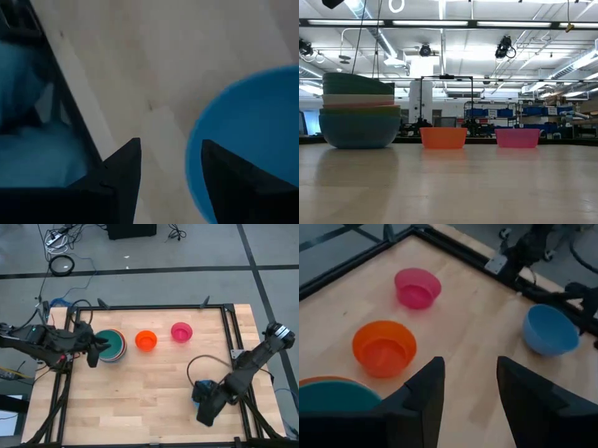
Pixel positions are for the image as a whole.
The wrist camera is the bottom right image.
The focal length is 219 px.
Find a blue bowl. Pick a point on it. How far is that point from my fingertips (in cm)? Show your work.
Where the fingertips would meet: pixel (473, 366), depth ≈ 11.0 cm
Blue bowl: pixel (549, 330), depth ≈ 61.3 cm
Ahead = object depth - fingertip depth = 61.3 - 11.0 = 50.3 cm
Right of the fingertips ≈ 26.2 cm
Down from the fingertips ≈ -1.4 cm
Total distance = √(ahead² + right² + down²) = √(50.3² + 26.2² + (-1.4)²) = 56.7 cm
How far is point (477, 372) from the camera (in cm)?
49.6
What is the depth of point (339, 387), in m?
0.30
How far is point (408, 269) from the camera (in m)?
0.56
